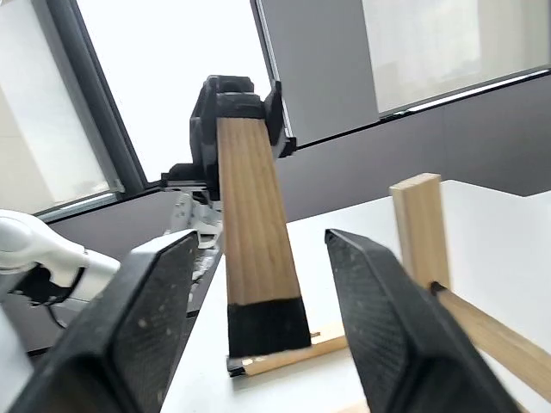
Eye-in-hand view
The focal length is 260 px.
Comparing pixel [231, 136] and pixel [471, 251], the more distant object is pixel [471, 251].
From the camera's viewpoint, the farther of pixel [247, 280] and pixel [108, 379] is pixel [247, 280].
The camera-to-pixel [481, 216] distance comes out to 0.586 metres.
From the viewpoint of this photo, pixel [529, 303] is 0.344 metres away.
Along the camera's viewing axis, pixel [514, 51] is 1.347 metres out.
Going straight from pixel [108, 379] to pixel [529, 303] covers 0.485 metres.
